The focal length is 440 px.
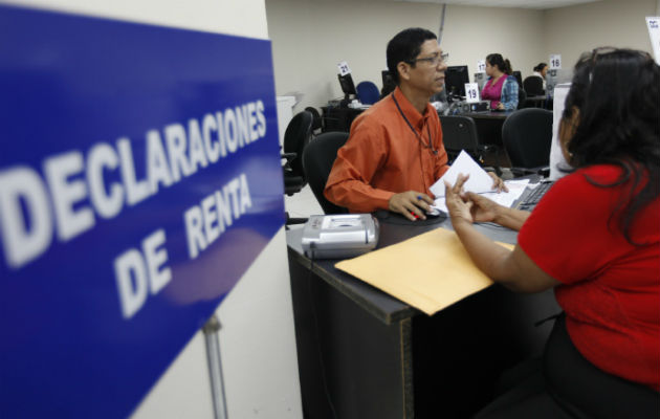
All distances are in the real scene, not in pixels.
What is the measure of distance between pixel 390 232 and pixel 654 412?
2.27 feet

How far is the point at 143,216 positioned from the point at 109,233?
57 millimetres

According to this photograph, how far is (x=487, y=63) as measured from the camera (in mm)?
5344

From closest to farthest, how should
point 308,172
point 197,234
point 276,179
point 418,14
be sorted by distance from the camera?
1. point 197,234
2. point 276,179
3. point 308,172
4. point 418,14

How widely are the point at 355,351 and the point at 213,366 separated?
0.53 meters

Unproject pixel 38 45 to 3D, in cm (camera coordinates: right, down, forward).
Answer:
(-23, -13, 35)

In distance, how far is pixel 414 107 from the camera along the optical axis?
1.74 m

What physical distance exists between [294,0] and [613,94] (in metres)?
7.07

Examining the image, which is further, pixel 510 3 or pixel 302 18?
pixel 510 3

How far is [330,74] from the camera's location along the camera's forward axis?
7.66 meters

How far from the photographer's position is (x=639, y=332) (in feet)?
2.60

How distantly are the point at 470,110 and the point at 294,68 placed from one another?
11.3 feet

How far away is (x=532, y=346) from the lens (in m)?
1.51

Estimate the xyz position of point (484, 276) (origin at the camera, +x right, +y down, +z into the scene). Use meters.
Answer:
(0.33, 0.14, 0.94)

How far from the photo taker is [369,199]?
1483mm

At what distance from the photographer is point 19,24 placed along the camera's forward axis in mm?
332

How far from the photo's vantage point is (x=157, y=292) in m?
0.52

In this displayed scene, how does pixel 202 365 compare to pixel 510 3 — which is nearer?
pixel 202 365

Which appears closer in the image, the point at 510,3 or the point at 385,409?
the point at 385,409

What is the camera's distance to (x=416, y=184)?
5.73 ft

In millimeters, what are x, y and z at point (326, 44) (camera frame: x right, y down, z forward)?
(-63, -2820, 7527)

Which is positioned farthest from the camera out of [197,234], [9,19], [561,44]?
[561,44]

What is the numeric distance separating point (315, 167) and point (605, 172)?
1.16 metres
